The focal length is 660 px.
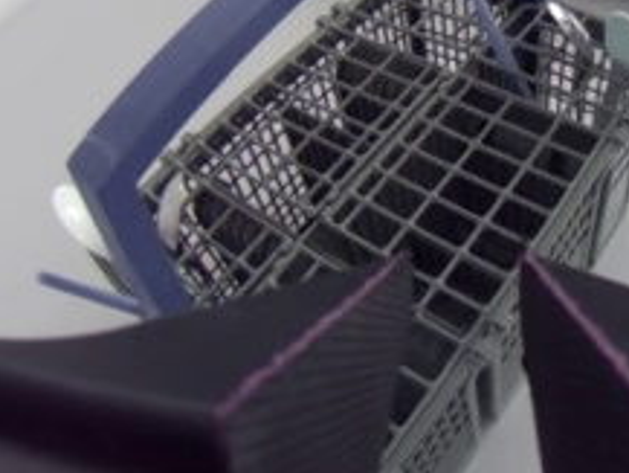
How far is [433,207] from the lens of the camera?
231mm

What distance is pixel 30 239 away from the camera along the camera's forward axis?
431 mm

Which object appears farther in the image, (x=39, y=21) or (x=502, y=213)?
(x=39, y=21)

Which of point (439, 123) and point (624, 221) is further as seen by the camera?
point (624, 221)

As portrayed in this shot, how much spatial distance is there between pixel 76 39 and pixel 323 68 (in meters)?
0.369

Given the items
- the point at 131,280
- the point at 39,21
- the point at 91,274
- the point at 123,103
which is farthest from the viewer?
the point at 39,21

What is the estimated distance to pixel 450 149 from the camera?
0.247 meters

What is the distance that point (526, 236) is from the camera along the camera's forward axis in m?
0.230

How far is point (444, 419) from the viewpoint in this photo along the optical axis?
211 mm

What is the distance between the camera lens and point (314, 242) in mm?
234

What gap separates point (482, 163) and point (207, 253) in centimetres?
10.7

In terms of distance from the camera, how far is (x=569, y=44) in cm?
25.4

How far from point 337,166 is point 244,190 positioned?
3.7cm

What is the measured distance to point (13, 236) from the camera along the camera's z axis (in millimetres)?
435

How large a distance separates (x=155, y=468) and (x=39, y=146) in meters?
0.489

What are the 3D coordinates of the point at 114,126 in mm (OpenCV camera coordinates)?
(-48, -24, 151)

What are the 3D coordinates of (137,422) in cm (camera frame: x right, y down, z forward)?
(-1.3, 1.3, 4.5)

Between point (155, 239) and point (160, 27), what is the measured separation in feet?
1.382

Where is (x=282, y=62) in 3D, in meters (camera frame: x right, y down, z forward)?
(-0.016, -0.077, 0.289)

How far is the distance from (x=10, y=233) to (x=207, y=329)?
42.1 centimetres

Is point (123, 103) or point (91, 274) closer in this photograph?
point (123, 103)

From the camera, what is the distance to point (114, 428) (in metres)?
0.046

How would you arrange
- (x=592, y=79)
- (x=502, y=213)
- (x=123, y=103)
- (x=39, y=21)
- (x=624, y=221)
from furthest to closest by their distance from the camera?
(x=39, y=21) > (x=624, y=221) > (x=592, y=79) > (x=502, y=213) > (x=123, y=103)
